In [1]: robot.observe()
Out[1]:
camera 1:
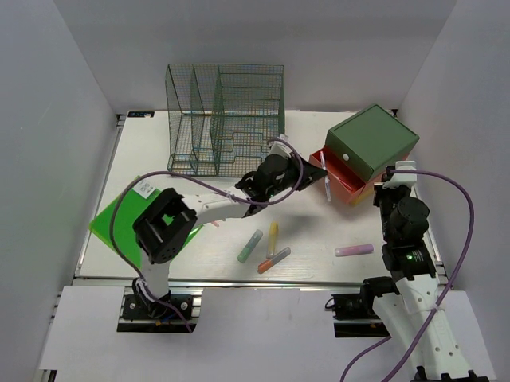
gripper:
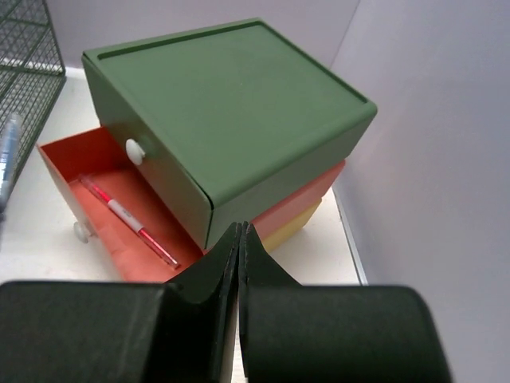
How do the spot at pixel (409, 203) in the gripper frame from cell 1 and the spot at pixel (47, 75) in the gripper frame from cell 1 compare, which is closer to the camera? The spot at pixel (409, 203) in the gripper frame from cell 1
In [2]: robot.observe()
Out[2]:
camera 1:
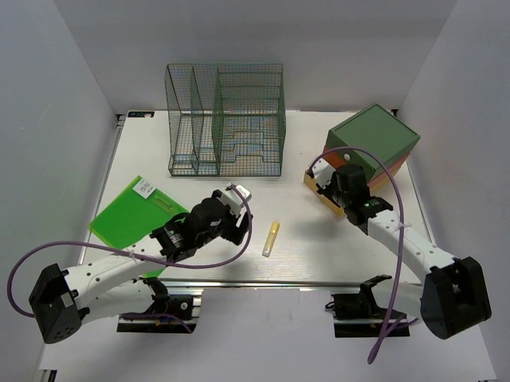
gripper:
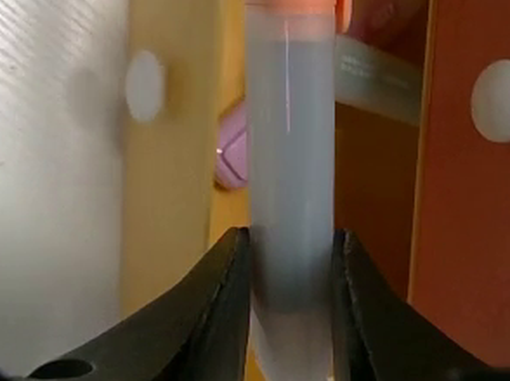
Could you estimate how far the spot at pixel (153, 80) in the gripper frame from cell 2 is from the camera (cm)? Approximately 20.1 cm
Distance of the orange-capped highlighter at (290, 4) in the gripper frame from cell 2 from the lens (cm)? Approximately 12.5 cm
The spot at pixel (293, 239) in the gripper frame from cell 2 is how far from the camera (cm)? Approximately 13.6 cm
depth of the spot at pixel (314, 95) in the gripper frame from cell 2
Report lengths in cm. Approximately 13.0 cm
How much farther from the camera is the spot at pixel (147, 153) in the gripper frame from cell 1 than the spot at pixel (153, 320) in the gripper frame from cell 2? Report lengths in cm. 14.9 cm
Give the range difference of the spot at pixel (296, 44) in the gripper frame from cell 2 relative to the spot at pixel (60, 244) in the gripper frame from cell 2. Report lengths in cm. Approximately -11.2 cm
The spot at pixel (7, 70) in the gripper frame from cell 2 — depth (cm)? Approximately 22.4 cm
